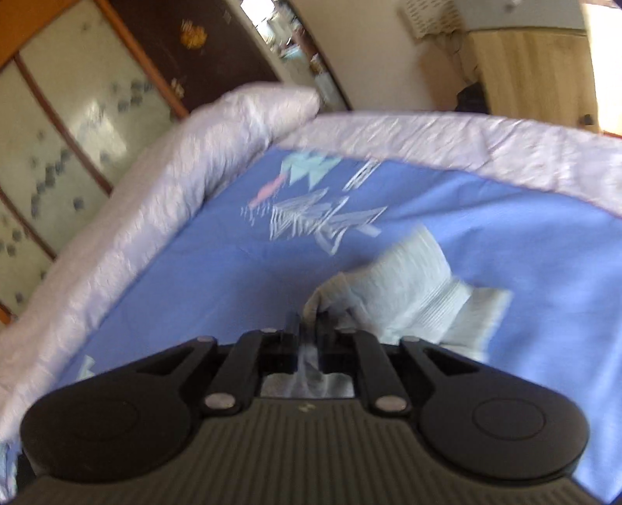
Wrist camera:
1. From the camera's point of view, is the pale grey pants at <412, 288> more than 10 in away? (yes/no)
No
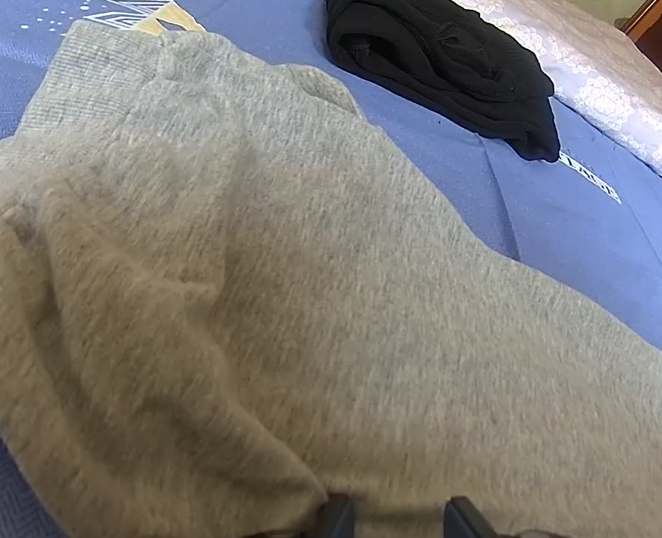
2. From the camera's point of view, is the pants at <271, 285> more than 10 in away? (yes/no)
No
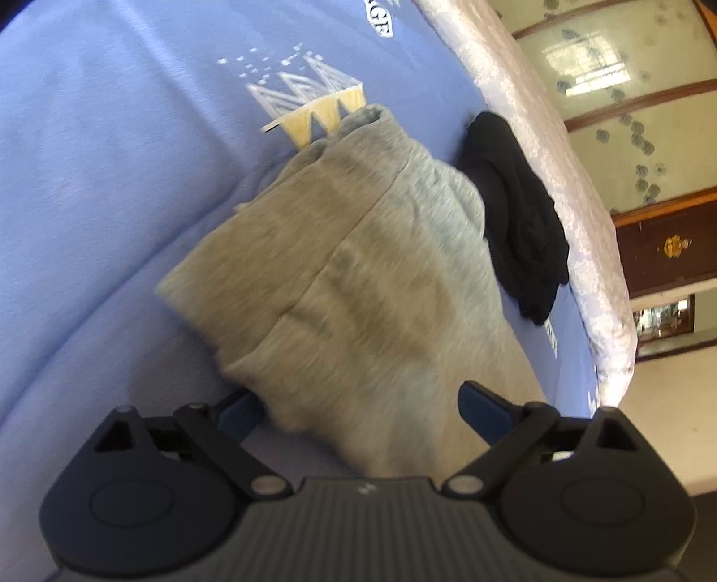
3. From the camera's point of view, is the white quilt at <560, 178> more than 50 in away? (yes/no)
No
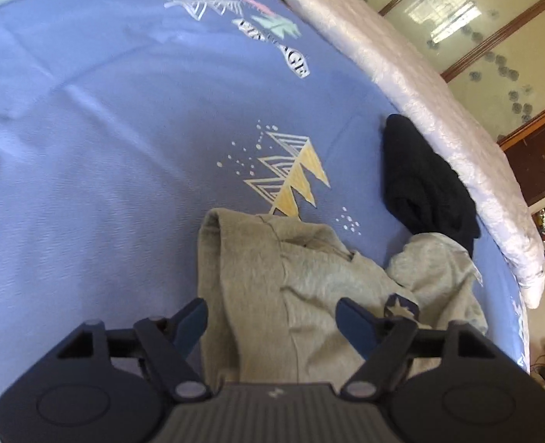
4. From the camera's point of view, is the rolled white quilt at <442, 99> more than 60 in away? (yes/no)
No
